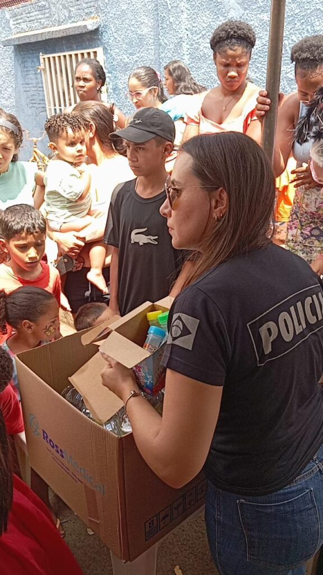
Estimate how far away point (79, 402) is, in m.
1.461
